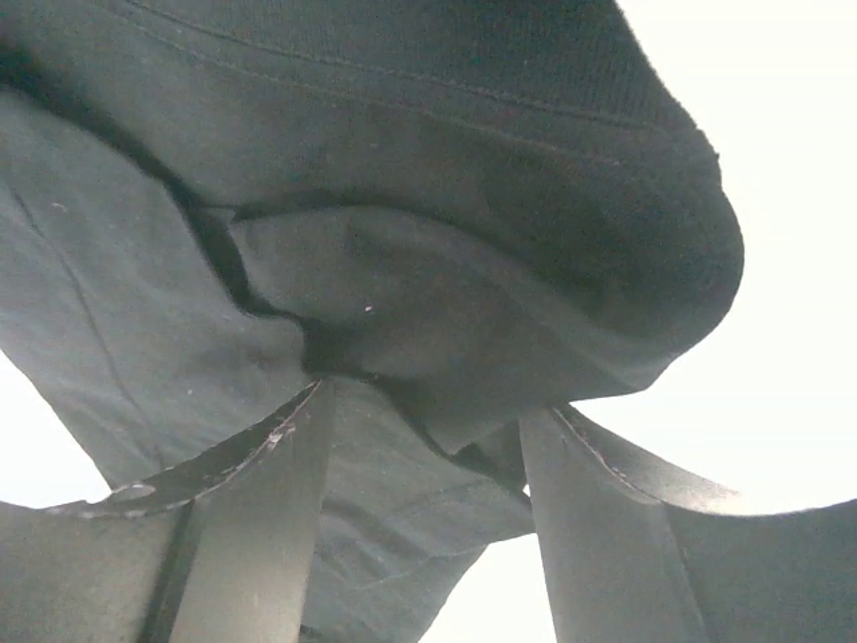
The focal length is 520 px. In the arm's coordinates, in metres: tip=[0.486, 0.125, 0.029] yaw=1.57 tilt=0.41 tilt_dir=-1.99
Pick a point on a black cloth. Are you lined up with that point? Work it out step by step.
Black cloth: at (453, 208)
Going straight down, the gripper lands at: (430, 371)
Error right in the picture ~ 0.002 m
Error up in the picture ~ 0.048 m
Picture right, in the arm's axes = (cos(yaw), sin(yaw)) = (cos(1.57), sin(1.57)) = (0.001, 1.000)
Picture up, in the arm's axes = (-sin(yaw), cos(yaw)) = (-1.000, 0.001)
Move = error right * picture right + error up * picture up = 0.002 * (0.001, 1.000) + 0.048 * (-1.000, 0.001) = (-0.048, 0.002) m
Goal = tip + move = (0.486, 0.125) + (-0.048, 0.002) = (0.438, 0.127) m
Length of the move = sqrt((-0.048)**2 + 0.002**2) = 0.048 m
Lined up (within 0.02 m)? 0.048 >= 0.02, so no
